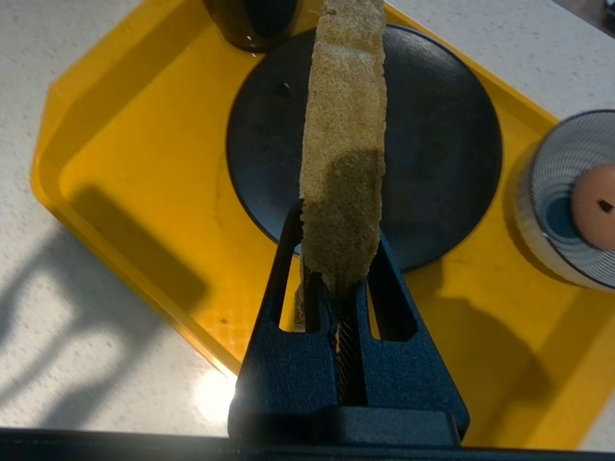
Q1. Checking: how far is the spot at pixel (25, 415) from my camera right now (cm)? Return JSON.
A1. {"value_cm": 27.2}

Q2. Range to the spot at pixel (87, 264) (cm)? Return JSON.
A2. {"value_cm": 29.7}

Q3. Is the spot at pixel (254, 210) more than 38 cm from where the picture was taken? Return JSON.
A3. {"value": false}

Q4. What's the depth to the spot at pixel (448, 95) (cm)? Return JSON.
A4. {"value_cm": 31.6}

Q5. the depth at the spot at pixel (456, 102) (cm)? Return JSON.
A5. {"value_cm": 31.5}

